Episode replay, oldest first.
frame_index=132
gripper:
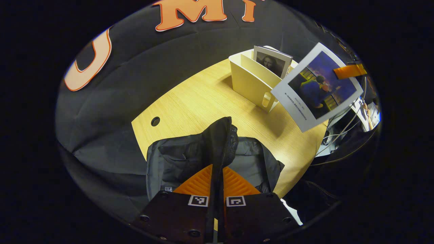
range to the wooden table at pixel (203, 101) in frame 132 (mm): 502
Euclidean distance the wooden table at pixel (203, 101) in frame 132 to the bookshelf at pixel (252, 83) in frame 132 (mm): 246
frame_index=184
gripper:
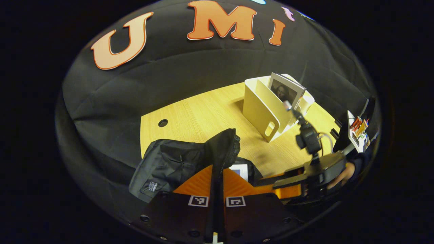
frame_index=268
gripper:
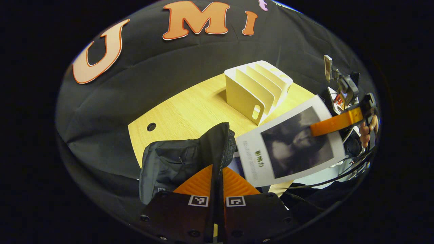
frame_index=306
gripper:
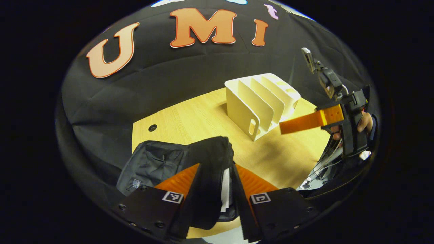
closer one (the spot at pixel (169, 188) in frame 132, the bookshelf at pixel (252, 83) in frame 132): spot at pixel (169, 188) in frame 132
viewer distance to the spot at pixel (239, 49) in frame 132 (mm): 569
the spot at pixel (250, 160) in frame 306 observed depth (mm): 373
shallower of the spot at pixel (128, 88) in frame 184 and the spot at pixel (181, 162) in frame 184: spot at pixel (181, 162) in frame 184
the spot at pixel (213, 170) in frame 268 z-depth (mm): 118
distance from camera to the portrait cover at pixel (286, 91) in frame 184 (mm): 357
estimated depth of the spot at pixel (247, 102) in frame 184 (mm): 460
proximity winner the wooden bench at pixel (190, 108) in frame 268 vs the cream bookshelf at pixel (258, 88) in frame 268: cream bookshelf
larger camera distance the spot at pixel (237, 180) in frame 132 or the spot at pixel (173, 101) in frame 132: spot at pixel (173, 101) in frame 132
